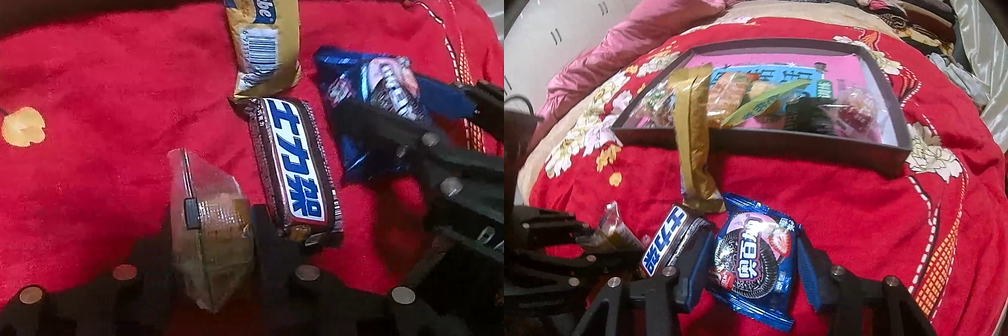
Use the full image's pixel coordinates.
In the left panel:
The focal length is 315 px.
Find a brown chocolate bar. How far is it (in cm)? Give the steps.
Pixel: (295, 170)
Edges: (275, 97), (314, 245)
Size in the image = sqrt((314 - 275)^2 + (245 - 97)^2) = 153 px
Physical size ≈ 6.5 cm
Distance = focal length * physical size / size in the image = 315 * 6.5 / 153 = 13.4 cm
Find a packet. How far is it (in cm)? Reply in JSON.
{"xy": [373, 99], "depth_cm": 13.6}
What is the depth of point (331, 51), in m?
0.152
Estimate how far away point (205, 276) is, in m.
0.087
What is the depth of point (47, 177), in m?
0.103
